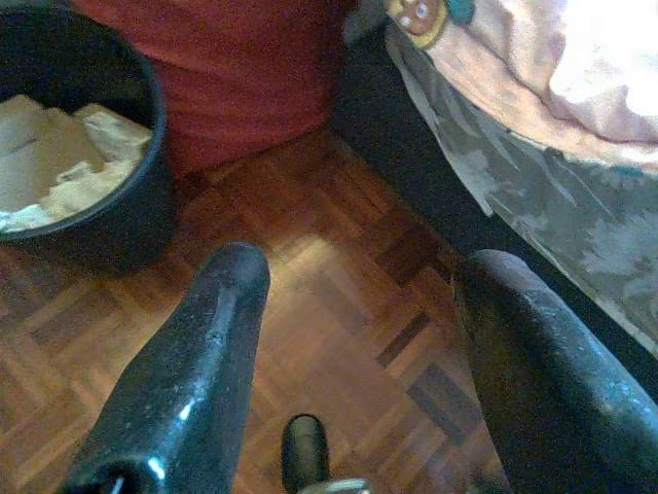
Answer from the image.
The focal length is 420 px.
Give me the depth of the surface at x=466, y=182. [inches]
~23.3in
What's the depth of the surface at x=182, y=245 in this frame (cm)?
~71.8cm
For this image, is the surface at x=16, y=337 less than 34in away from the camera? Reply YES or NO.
YES
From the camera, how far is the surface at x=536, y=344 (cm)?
~6.6cm
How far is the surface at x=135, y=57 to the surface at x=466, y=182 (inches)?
~18.1in
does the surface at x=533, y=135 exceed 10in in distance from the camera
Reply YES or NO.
YES
